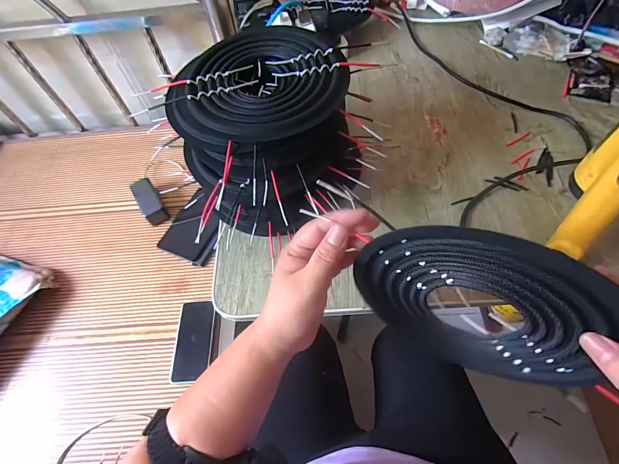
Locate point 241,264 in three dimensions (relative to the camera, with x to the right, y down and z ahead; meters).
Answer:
(-0.086, 0.041, 0.408)

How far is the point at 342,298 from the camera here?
1.235 ft

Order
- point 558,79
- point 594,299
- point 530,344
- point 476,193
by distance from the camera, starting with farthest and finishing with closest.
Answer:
point 558,79 → point 476,193 → point 530,344 → point 594,299

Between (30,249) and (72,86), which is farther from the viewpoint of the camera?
(72,86)

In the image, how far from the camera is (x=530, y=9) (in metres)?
0.566

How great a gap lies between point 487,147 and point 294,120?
0.315 metres

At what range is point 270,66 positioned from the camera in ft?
1.190

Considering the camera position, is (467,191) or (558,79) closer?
(467,191)

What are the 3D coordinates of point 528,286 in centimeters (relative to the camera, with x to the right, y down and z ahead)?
(12.9, 3.2, 19.0)

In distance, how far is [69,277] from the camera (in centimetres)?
79.0

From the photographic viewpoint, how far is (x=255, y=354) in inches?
10.05

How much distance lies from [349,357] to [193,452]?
32.34 inches

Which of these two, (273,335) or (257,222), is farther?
(257,222)

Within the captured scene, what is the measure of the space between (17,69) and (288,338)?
122.3 centimetres

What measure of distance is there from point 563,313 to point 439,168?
306 mm

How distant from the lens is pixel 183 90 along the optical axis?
13.64 inches

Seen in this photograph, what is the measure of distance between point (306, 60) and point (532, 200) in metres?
0.335

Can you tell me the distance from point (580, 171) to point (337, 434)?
481 millimetres

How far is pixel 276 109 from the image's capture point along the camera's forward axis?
324 mm

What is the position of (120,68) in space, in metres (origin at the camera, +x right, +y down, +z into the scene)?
(-0.548, -0.474, 0.938)

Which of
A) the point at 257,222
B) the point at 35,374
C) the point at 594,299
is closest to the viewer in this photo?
the point at 594,299

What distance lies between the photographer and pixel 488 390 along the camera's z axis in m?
0.911

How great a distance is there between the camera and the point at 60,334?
28.68 inches
